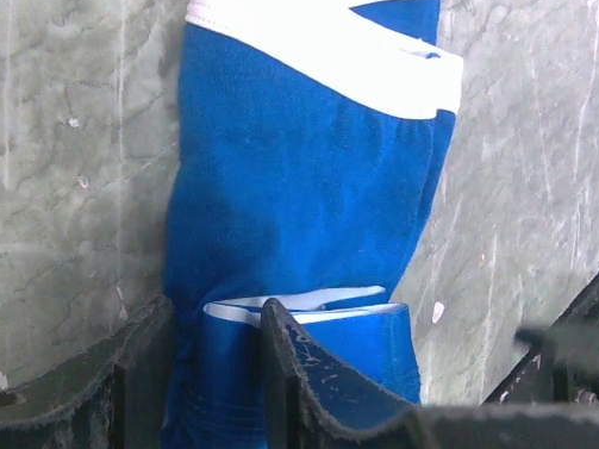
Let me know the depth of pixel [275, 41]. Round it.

14 cm

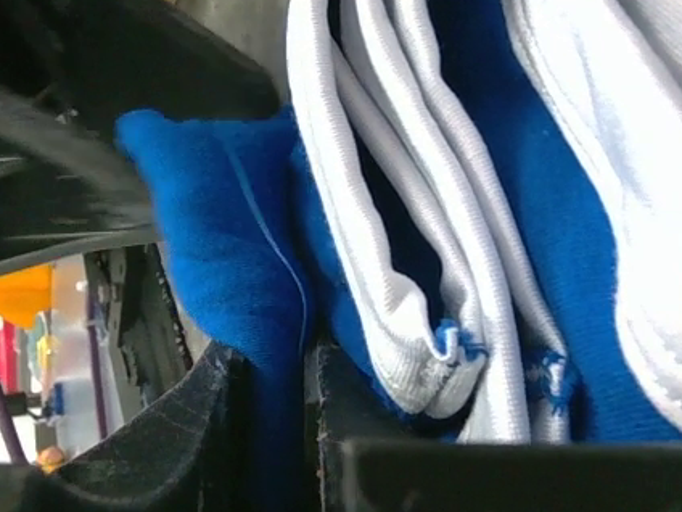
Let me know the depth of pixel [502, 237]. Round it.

11 cm

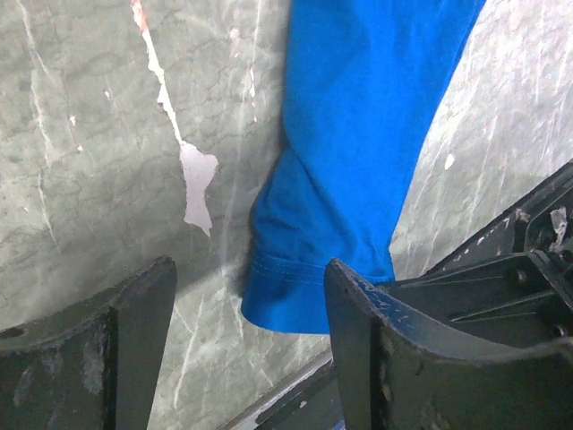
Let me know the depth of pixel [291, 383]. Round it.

22 cm

